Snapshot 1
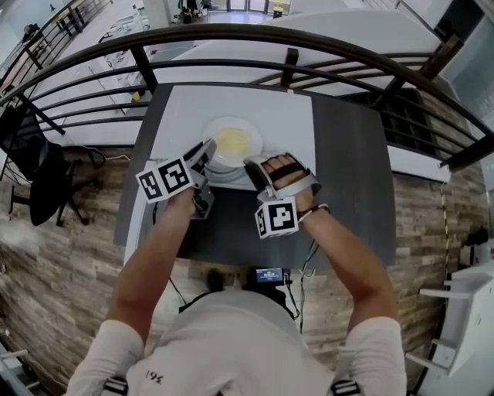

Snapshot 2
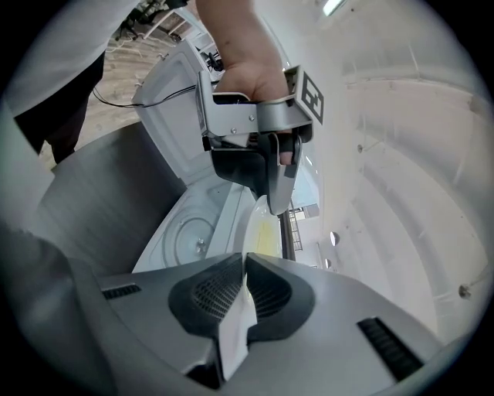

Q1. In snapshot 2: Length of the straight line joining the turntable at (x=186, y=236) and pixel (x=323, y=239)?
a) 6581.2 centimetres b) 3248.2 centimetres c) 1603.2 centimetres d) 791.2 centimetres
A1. d

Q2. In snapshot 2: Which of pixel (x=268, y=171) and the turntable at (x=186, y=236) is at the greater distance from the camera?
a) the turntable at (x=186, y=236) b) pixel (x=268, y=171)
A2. a

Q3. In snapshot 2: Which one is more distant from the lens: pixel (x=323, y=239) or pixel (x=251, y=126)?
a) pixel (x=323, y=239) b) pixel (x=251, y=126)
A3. a

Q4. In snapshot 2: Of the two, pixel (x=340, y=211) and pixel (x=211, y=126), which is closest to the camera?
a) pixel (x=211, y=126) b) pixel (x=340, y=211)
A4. a

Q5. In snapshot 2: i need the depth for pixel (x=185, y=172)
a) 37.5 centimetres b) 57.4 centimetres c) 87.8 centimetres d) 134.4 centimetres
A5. a

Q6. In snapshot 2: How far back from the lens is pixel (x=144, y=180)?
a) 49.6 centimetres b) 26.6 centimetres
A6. b

